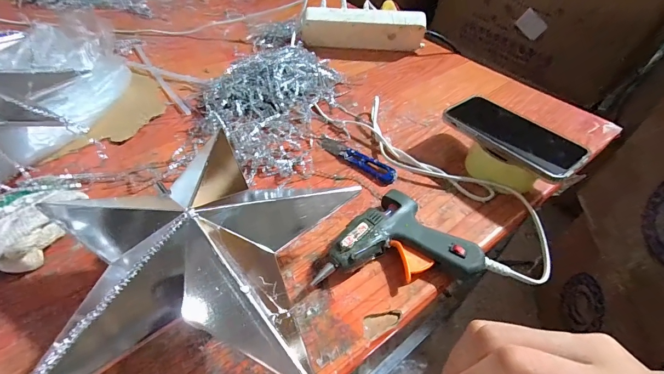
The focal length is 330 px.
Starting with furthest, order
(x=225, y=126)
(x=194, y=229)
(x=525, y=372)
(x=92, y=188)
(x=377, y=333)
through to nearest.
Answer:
(x=225, y=126) → (x=92, y=188) → (x=377, y=333) → (x=194, y=229) → (x=525, y=372)

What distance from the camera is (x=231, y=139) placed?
16.44 inches

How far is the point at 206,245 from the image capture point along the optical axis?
0.713 feet

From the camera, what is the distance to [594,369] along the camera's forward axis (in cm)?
12.9

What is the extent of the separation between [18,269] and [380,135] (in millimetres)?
399

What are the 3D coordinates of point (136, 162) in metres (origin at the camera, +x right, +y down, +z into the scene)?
(-0.243, -0.031, 0.407)

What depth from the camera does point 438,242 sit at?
308 mm

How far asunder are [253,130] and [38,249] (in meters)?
0.249

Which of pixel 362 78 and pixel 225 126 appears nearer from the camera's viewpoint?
pixel 225 126

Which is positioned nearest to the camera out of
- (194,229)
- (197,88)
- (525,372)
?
(525,372)

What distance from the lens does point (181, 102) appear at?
1.637 feet

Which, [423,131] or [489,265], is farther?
[423,131]

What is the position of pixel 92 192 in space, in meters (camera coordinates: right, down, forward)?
(-0.264, 0.006, 0.363)

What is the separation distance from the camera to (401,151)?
0.424 m

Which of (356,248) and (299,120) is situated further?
(299,120)

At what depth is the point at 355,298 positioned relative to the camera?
293mm

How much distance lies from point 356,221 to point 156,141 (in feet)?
0.975

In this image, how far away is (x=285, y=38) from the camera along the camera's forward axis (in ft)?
2.161

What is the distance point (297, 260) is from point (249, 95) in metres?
0.272

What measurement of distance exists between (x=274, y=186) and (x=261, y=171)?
0.085ft

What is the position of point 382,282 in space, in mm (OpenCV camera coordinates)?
(46, 88, 304)

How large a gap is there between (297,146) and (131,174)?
0.661 feet

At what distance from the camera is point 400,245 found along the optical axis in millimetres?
310
